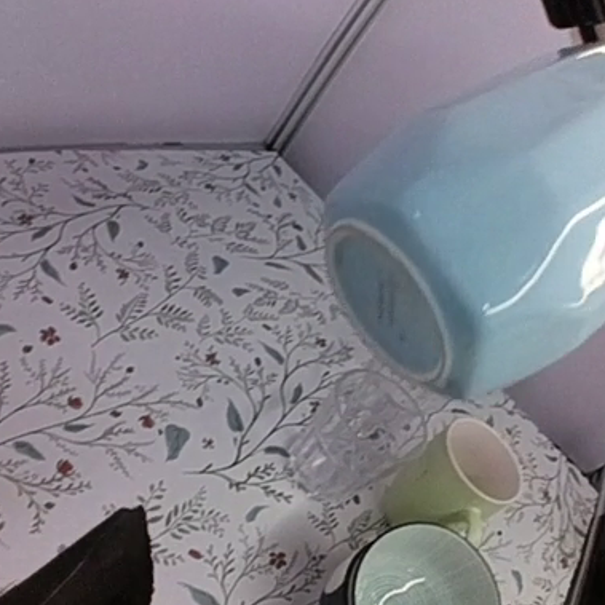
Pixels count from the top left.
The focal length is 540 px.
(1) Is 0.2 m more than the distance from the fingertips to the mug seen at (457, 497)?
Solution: nope
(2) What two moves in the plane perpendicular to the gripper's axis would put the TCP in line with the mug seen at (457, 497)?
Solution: 0.056 m right, then 0.224 m down
